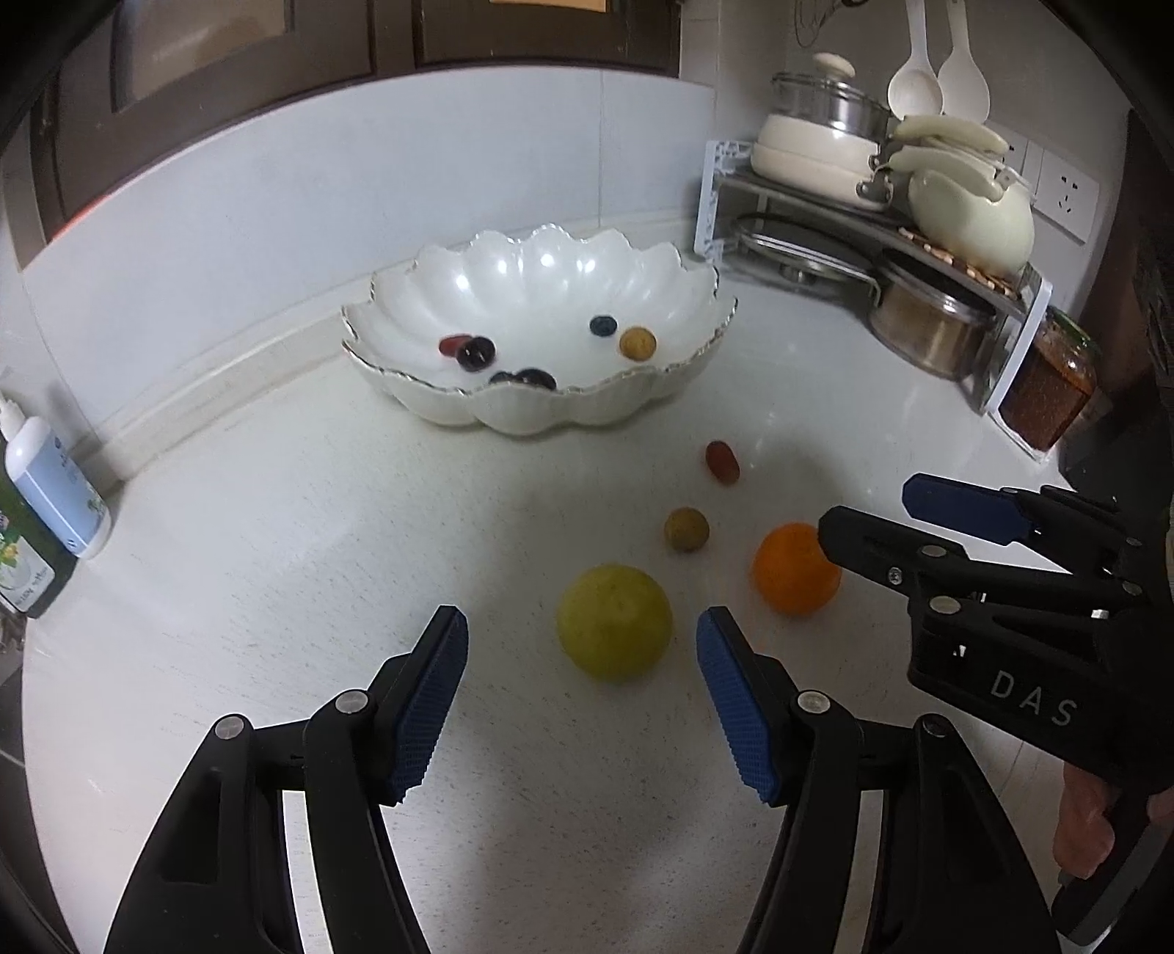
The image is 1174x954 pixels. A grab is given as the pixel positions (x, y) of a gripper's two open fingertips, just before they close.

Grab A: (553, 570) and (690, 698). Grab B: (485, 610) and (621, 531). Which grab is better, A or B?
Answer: A

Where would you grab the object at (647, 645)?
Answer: [[536, 622], [692, 647]]

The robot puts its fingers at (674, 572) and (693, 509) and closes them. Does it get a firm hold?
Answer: No

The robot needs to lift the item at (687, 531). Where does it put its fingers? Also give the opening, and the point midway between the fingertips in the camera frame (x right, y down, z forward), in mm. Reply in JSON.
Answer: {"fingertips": [[662, 502], [708, 577]], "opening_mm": 52, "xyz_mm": [54, 20, 234]}

